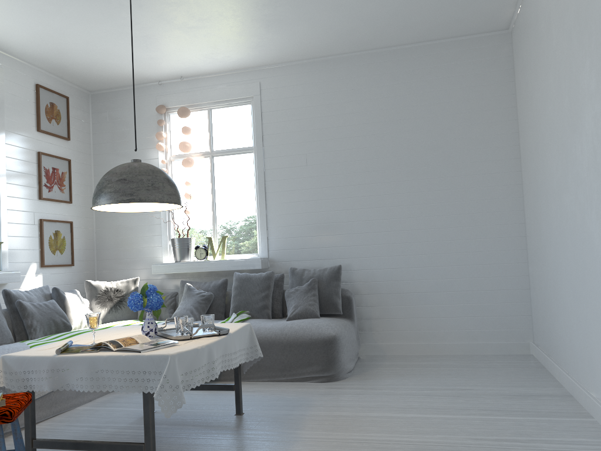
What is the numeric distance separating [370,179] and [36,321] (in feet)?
13.0

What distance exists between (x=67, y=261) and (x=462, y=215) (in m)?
4.92

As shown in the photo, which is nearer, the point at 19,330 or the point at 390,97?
the point at 19,330

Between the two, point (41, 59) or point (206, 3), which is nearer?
point (206, 3)

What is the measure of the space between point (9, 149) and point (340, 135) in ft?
12.5

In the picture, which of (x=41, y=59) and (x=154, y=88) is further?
(x=154, y=88)

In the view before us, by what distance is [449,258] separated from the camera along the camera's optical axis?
6056 millimetres

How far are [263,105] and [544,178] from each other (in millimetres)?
3529

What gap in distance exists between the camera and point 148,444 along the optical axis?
2788 millimetres

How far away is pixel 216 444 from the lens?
342 centimetres

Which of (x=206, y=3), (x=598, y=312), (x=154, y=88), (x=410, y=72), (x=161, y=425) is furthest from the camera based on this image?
(x=154, y=88)

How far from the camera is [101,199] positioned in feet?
10.8

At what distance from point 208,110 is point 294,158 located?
1395 millimetres

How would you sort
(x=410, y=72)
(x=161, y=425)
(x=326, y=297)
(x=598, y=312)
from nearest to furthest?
(x=598, y=312), (x=161, y=425), (x=326, y=297), (x=410, y=72)

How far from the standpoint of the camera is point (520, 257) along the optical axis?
5868 millimetres

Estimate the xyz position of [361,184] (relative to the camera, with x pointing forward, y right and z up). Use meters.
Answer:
(6.34, 0.74, 0.62)

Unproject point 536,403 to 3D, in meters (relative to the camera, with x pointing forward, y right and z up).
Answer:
(3.96, 1.79, -1.28)

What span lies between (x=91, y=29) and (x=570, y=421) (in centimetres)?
558

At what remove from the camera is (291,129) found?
658cm

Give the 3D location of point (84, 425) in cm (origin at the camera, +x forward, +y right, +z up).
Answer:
(398, -165, -146)

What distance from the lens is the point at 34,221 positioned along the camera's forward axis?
6167 mm

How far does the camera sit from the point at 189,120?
7016mm

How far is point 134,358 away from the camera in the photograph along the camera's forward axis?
279 cm
